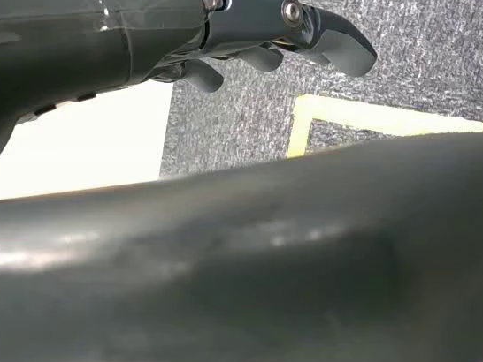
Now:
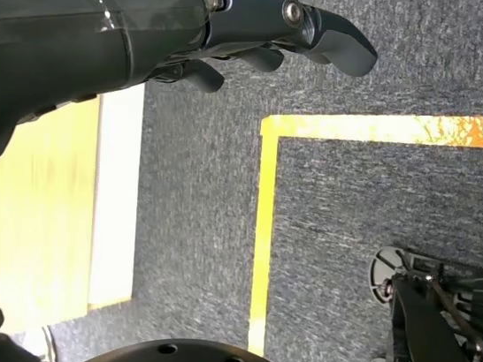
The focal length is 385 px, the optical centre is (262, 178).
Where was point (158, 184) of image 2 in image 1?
[184, 147]
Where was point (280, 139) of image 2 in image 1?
[314, 121]
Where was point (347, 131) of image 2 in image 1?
[385, 125]
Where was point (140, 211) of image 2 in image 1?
[163, 171]
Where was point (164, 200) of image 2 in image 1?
[187, 165]
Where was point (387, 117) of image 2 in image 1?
[432, 116]
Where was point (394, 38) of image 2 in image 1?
[454, 30]
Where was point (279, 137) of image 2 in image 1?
[312, 119]
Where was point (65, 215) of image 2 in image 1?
[89, 168]
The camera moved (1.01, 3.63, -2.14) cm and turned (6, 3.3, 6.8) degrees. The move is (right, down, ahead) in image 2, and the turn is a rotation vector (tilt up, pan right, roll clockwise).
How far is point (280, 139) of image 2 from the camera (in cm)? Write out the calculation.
Same point in image 1: (314, 121)
Lens distortion: small
Without the rotation = (314, 121) rotated by (-6, -3.3, -6.8) degrees = (287, 158)
Parallax in y = 158 − 139 = 19 px
Pixels from centre = 158 − 178 = -20 px
Depth = (focal length × move down − pixels from centre × move ahead) / parallax = (385 × 3.63 − (-20) × (-2.14)) / 19 = (1397.55 − 42.8) / 19 = 1354.75 / 19 = 71.3 cm
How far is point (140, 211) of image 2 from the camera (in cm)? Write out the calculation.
Same point in image 1: (163, 171)
Lens distortion: small
Without the rotation = (163, 171) rotated by (-6, -3.3, -6.8) degrees = (141, 225)
Parallax in y = 225 − 211 = 14 px
Pixels from centre = 225 − 178 = 47 px
Depth = (focal length × move down − pixels from centre × move ahead) / parallax = (385 × 3.63 − 47 × (-2.14)) / 14 = (1397.55 − (-100.58)) / 14 = 1498.13 / 14 = 107.0 cm
